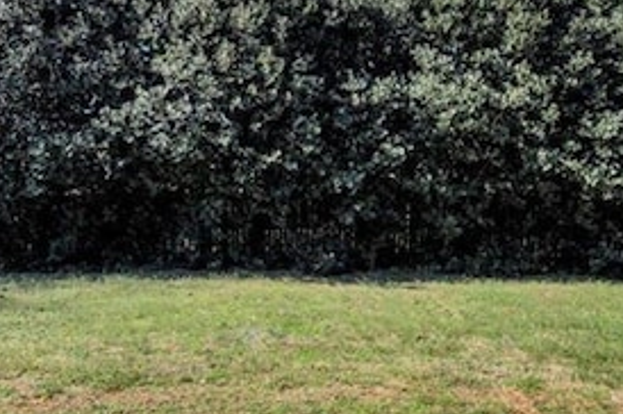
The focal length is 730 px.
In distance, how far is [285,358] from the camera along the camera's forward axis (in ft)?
16.6

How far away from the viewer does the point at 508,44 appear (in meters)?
9.54

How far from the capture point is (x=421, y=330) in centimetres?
609

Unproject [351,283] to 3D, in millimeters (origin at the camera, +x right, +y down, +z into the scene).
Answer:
(495, 929, 9083)

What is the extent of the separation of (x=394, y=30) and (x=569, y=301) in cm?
433

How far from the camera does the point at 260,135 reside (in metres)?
9.41

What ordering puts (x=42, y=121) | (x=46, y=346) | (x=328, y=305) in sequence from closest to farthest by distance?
(x=46, y=346), (x=328, y=305), (x=42, y=121)

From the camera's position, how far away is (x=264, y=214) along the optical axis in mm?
9957

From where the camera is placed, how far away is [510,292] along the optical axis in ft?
27.4

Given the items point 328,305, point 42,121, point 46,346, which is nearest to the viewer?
point 46,346

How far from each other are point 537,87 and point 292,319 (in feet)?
16.3

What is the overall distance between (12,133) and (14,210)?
111 centimetres

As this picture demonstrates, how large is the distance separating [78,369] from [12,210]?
5590 millimetres

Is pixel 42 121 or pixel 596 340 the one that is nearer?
pixel 596 340

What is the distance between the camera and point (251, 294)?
25.3 feet

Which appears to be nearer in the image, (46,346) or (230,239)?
(46,346)

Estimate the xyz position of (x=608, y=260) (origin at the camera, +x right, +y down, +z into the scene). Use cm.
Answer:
(401, 71, 989)

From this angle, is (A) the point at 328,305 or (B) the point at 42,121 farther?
(B) the point at 42,121

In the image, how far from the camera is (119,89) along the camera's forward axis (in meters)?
9.35

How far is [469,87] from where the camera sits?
9.34 m

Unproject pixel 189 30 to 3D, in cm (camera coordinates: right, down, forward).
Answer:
(-157, -230, 947)

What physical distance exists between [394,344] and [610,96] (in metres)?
5.82

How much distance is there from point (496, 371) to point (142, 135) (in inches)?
226
